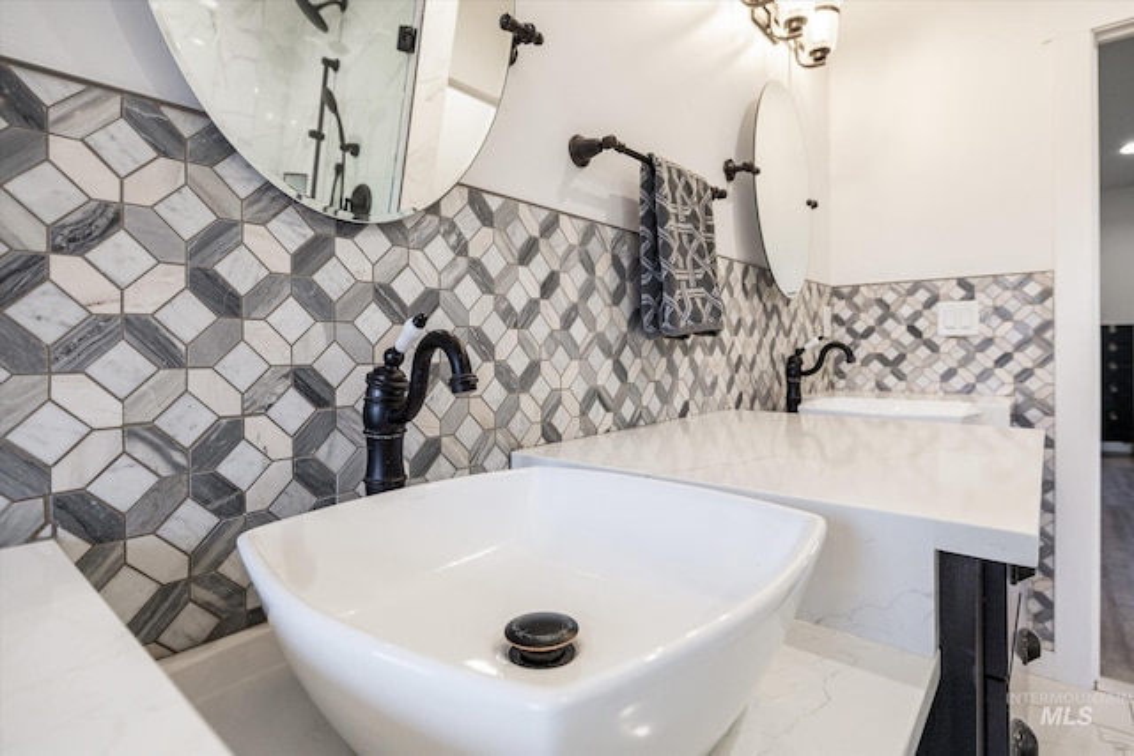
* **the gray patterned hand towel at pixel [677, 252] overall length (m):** 0.33
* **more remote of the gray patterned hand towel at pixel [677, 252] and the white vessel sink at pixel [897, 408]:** white vessel sink
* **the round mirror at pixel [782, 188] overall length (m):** 0.57
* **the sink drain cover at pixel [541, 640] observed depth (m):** 0.68
